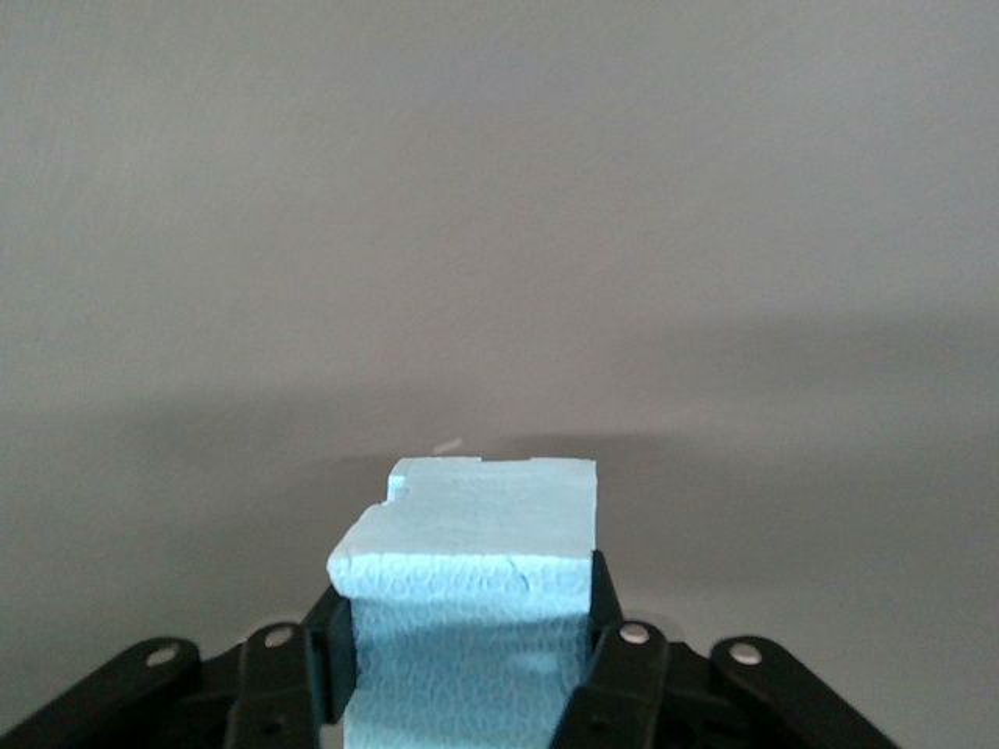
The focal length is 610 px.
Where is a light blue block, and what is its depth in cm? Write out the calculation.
Location: (462, 573)
Edges: (353, 603), (589, 603)
Size in pixels = 589 - 353 = 236 px
Physical size ≈ 5.1 cm
Depth = focal length * physical size / size in pixels = 610 * 5.1 / 236 = 13.2 cm
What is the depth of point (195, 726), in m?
0.103
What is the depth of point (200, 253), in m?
0.232
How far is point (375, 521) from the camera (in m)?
0.144
